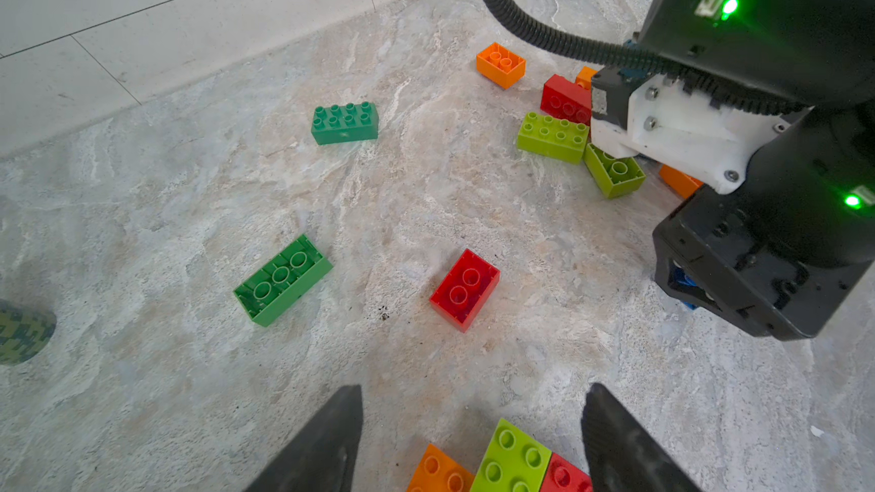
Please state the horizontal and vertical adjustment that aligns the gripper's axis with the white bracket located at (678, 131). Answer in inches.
Right 4.0 inches and up 1.6 inches.
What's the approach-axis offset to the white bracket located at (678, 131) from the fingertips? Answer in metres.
0.101 metres.
